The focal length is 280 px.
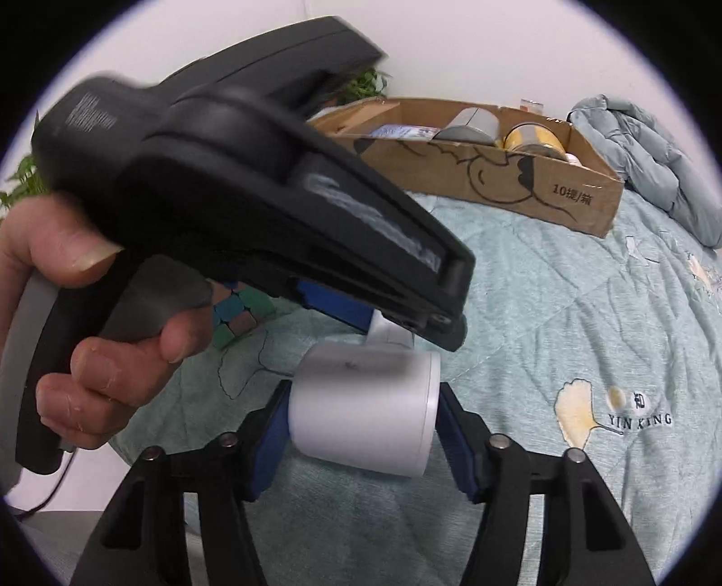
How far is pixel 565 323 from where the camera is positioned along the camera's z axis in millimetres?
157

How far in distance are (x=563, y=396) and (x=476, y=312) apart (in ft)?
0.263

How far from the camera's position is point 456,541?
0.293 ft

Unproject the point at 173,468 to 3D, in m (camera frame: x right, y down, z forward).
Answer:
(-0.059, 0.049, 0.061)

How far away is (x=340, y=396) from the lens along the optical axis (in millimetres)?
98

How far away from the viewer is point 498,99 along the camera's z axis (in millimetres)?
688

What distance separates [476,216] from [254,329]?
0.229 m

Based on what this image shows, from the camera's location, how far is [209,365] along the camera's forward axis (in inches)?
6.56

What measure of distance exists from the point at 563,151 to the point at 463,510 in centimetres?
30.3

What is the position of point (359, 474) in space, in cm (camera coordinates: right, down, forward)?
(-0.2, 7.9, 11.8)

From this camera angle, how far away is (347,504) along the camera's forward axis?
0.354ft

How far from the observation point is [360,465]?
9.9cm

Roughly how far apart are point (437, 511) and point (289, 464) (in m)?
0.077

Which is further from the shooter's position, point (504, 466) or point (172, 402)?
point (172, 402)

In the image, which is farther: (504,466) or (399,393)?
(399,393)

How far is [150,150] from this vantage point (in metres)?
0.025

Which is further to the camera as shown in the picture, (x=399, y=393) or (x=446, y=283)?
(x=399, y=393)
